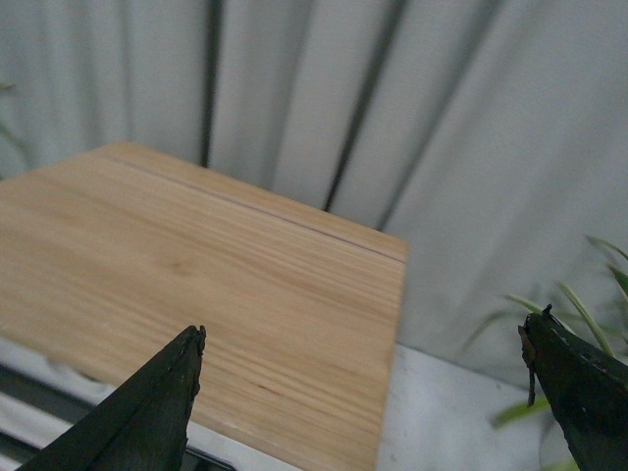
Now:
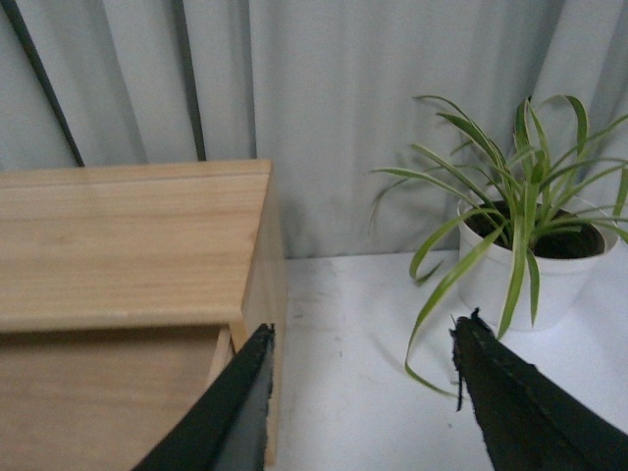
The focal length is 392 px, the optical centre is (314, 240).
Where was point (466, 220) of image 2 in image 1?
hidden
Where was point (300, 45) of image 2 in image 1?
[491, 139]
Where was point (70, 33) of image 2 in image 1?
[260, 41]
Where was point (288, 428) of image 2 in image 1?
out of view
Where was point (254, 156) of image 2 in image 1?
[381, 224]
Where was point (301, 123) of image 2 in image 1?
[449, 213]
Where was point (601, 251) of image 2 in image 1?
out of view
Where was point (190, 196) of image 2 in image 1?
[318, 262]
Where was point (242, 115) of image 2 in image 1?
[392, 182]
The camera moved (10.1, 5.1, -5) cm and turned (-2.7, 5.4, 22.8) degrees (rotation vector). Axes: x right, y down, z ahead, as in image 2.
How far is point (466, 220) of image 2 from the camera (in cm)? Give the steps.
In image 1: hidden, so can't triangulate
Depth ≈ 50.3 cm
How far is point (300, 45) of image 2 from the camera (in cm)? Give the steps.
In image 1: (491, 139)
Lens distortion: small
Without the rotation = (491, 139) rotated by (2.7, -5.4, -22.8) degrees = (397, 70)
Parallax in x = 397 - 300 = 97 px
Pixels from centre = 397 - 314 = 83 px
Depth = (focal length · move right - pixels from centre · move ahead) / parallax = (392 · 10.1 - 83 · (-5)) / 97 = (3959.2 - (-415)) / 97 = 4374.2 / 97 = 45.1 cm
